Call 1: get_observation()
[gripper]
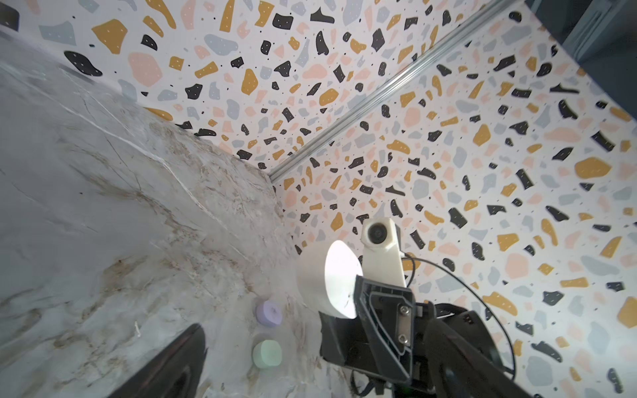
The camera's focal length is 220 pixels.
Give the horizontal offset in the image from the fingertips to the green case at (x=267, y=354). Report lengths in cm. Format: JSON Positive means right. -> {"right_cm": -7.9}
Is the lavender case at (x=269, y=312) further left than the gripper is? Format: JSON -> {"answer": true}
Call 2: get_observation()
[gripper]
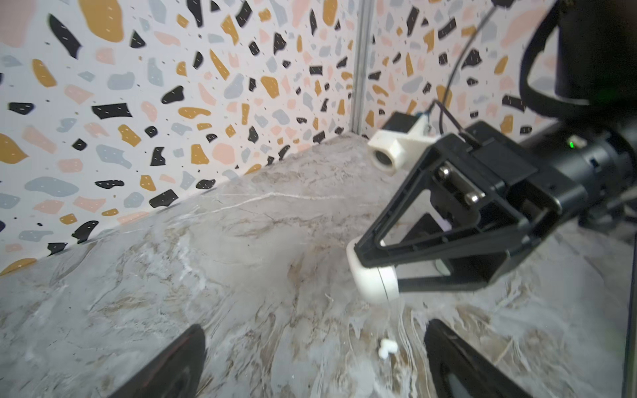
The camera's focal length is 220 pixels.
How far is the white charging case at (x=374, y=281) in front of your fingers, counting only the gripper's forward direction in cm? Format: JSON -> {"answer_cm": 4.5}
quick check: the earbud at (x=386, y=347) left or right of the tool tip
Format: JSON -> {"answer": "right"}
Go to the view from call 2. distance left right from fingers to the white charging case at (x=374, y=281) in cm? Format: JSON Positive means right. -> {"right_cm": 3.9}
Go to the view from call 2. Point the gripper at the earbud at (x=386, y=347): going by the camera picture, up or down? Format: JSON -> {"answer": "down"}
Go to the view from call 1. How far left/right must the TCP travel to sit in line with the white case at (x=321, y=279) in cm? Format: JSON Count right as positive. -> {"right_cm": 0.5}
